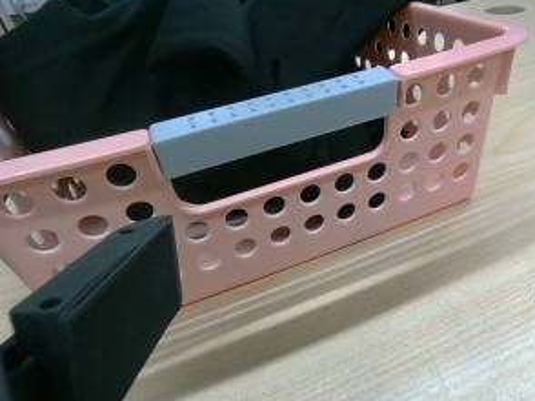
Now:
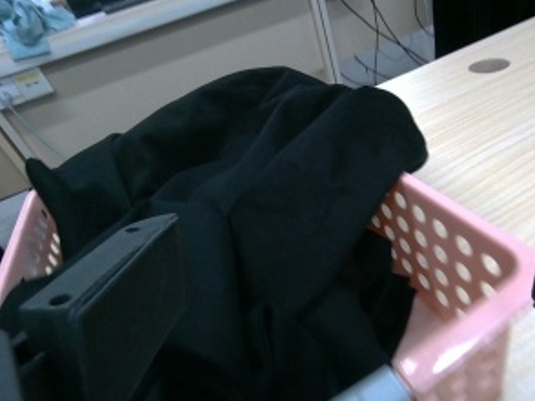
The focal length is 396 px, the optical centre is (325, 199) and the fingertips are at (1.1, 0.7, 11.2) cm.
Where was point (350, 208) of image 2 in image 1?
[360, 17]
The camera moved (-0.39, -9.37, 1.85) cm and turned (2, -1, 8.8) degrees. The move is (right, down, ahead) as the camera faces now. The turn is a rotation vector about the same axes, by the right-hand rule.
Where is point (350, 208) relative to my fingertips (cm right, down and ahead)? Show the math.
In image 1: (360, 17)
Lens distortion: small
Without the rotation = (360, 17) rotated by (-2, 1, -8.8) degrees = (340, 30)
Parallax in y = 30 - 208 = -178 px
Pixels from centre = 30 - 199 = -169 px
Depth = (focal length · move down - pixels from centre · move ahead) / parallax = (396 · (-9.37) - (-169) · 1.85) / (-178) = (-3710.52 - (-312.65)) / (-178) = -3397.87 / (-178) = 19.1 cm
Right of the camera = (x - centre x) · depth / focal length = (350 - 325) · 19.1 / 396 = 1.2 cm
Down from the camera = (y - centre y) · depth / focal length = (208 - 199) · 19.1 / 396 = 0.4 cm
From the fingertips = (right, down, depth) - fingertips = (1.2, 0.4, 19.1) - (1.1, 0.7, 11.2) = (0.1, -0.3, 7.9) cm
Between the fingers? no
